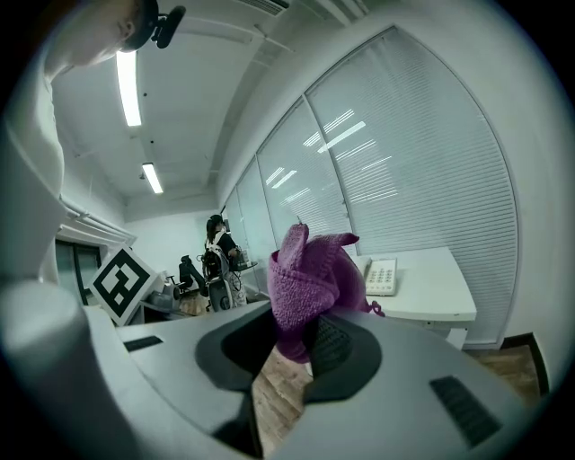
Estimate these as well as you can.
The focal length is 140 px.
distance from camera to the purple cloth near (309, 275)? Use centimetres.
8.0 cm.
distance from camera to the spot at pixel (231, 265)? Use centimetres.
160.3 cm.
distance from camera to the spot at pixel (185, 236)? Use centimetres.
367.5 cm.
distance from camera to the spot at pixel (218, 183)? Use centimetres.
394.0 cm.
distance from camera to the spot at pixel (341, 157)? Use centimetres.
92.7 cm.
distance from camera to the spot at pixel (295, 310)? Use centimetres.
7.6 cm.
